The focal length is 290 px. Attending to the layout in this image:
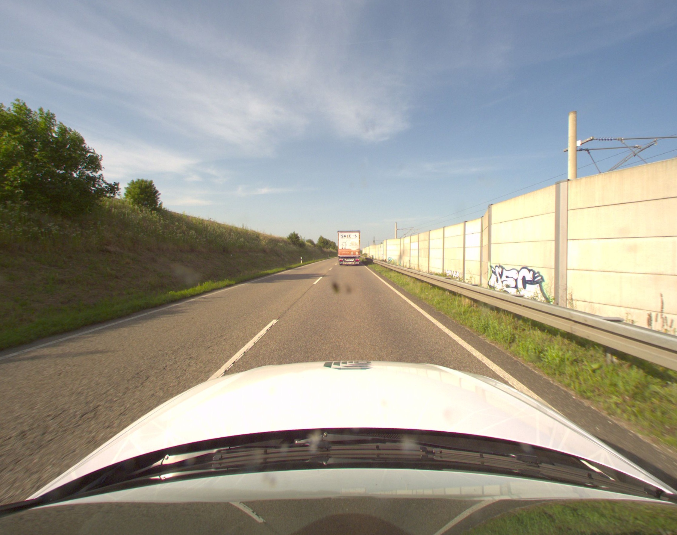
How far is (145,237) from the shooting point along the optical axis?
17.4 meters

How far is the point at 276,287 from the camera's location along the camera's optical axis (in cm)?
1331

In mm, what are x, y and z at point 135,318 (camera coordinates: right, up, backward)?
(-4938, -1220, -7243)

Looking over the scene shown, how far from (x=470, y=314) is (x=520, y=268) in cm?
765

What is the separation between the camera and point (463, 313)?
6.90m

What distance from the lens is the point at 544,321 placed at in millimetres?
4426

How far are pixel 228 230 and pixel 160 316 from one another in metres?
28.1

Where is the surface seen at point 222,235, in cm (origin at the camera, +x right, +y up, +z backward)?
(-1194, 330, -2986)

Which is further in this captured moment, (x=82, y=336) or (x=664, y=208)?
(x=664, y=208)

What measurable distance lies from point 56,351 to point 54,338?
1170mm

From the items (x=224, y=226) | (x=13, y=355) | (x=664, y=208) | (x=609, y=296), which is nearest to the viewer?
(x=13, y=355)

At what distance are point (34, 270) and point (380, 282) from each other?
12997mm

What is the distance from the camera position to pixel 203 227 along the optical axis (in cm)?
2759

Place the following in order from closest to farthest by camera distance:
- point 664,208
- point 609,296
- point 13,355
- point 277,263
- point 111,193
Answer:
point 13,355, point 664,208, point 609,296, point 111,193, point 277,263

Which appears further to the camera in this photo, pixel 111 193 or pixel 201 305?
pixel 111 193

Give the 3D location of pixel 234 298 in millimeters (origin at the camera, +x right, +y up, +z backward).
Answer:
(-3650, -1055, -10335)

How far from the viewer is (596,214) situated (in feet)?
29.3

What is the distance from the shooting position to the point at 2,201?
1096 cm

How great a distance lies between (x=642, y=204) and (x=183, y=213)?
29809 millimetres

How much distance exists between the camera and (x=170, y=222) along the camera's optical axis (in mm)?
22305

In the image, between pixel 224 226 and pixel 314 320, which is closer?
pixel 314 320

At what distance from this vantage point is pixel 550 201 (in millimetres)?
10444

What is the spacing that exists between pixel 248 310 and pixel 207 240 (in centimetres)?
1839
